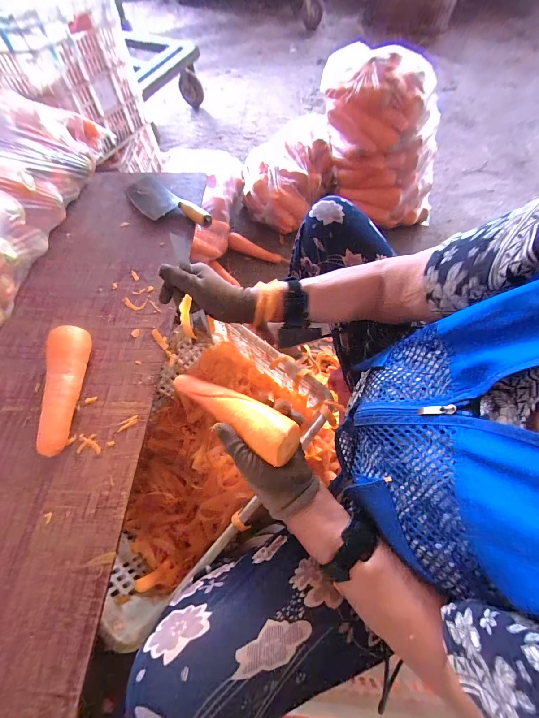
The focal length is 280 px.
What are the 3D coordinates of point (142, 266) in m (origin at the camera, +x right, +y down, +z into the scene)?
(-0.267, -0.195, 0.583)

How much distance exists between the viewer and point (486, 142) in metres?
1.149

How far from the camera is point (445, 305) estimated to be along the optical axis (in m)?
0.304

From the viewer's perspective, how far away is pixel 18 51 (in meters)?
0.561

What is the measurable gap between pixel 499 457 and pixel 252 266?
92.2 cm

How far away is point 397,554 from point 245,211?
1.088 metres

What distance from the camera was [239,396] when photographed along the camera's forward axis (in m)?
0.355

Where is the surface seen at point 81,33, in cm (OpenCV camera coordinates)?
(-43.3, -75.0, 63.9)

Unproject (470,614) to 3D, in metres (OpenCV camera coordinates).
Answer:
(0.155, 0.197, 0.214)

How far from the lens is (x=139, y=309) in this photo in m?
0.544

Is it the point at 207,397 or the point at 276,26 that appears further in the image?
the point at 276,26

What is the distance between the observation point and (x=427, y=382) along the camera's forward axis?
0.970ft

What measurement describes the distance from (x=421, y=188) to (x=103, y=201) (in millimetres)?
939

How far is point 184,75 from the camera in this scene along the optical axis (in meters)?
1.255

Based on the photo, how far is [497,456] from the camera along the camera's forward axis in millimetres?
210

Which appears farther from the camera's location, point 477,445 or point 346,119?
point 346,119

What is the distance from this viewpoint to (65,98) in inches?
25.04

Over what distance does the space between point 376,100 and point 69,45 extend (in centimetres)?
73.0

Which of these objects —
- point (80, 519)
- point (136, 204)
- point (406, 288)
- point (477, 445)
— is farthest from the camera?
point (136, 204)

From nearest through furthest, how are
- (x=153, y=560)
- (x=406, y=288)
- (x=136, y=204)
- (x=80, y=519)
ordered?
(x=406, y=288), (x=80, y=519), (x=153, y=560), (x=136, y=204)

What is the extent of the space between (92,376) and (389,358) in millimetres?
478

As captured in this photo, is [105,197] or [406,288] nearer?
[406,288]

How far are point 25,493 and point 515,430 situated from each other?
0.596m
